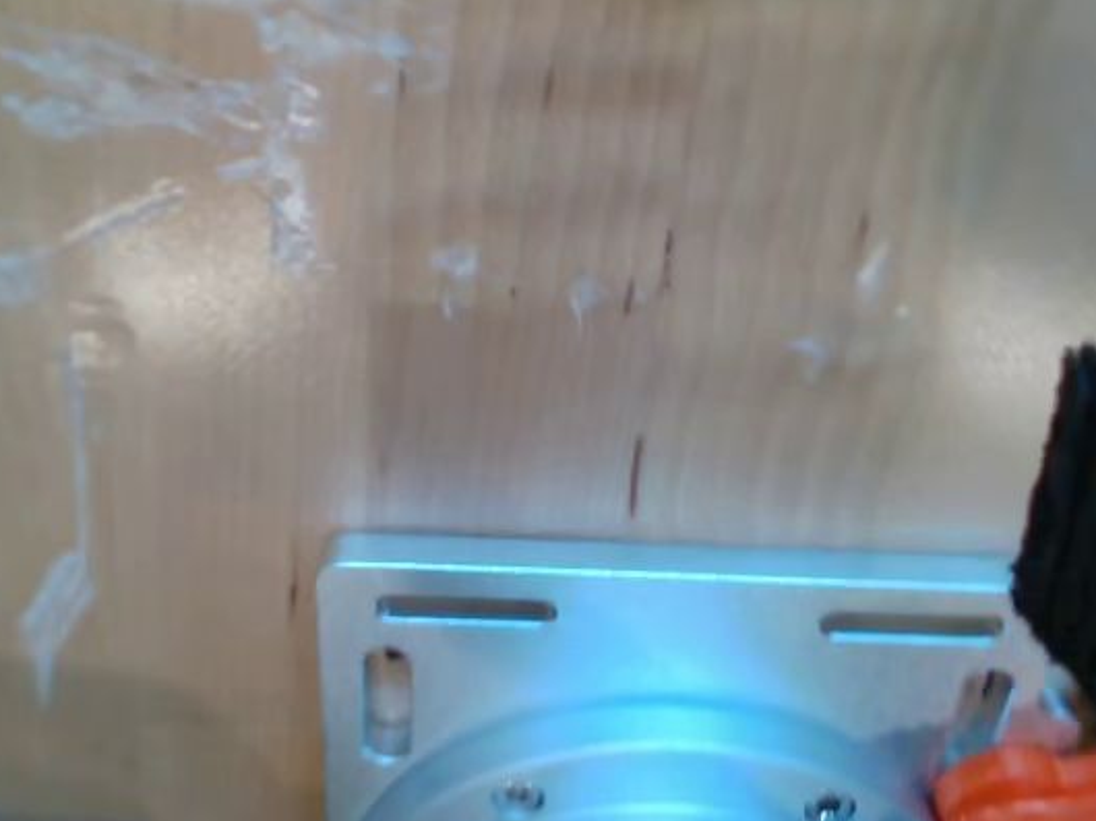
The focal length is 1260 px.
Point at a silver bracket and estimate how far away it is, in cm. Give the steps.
Position in the image: (656, 648)
Endpoints: (321, 692), (1066, 692)
Size in pixels = 1066 - 321 = 745 px
True size ≈ 13.0 cm
Distance = focal length × true size / size in pixels = 1260 × 13.0 / 745 = 22.0 cm
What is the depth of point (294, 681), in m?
0.229
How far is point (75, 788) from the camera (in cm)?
24.5
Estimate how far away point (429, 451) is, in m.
0.202
